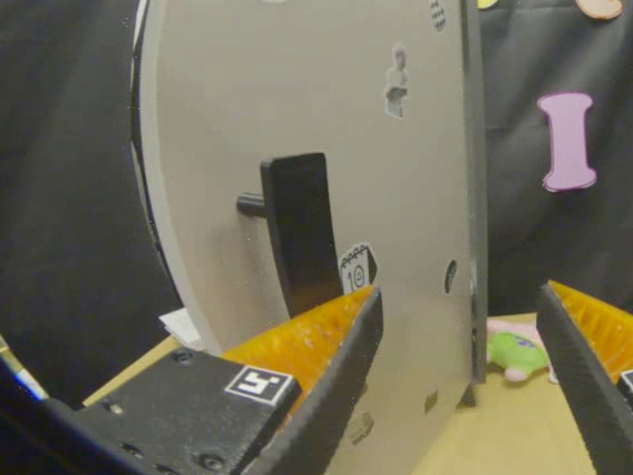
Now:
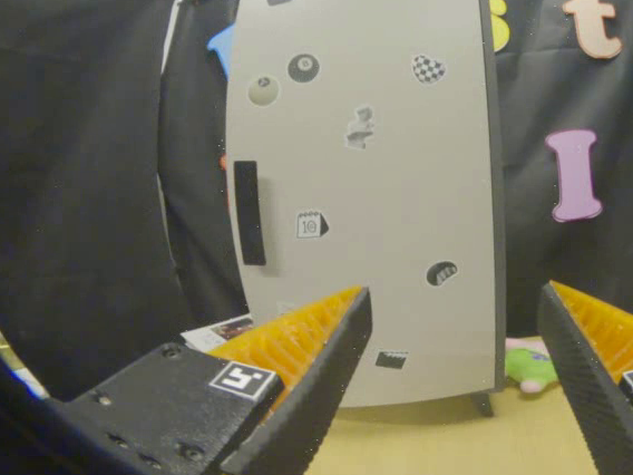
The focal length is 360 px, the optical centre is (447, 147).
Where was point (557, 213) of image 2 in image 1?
[548, 182]
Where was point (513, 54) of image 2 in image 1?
[504, 10]
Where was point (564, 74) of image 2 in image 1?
[559, 34]
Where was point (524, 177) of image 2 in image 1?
[512, 142]
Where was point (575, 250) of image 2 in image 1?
[565, 222]
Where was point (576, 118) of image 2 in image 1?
[571, 81]
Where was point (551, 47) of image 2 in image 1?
[545, 5]
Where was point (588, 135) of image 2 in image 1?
[584, 99]
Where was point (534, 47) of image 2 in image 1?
[527, 4]
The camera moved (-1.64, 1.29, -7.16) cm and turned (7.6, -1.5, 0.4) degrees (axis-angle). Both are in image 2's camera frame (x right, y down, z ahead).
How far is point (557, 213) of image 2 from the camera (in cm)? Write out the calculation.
In image 1: (548, 182)
Lens distortion: too large to triangulate
Depth: about 103.7 cm
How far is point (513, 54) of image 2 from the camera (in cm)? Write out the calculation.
In image 1: (504, 10)
Lens distortion: too large to triangulate
Depth: about 106.5 cm
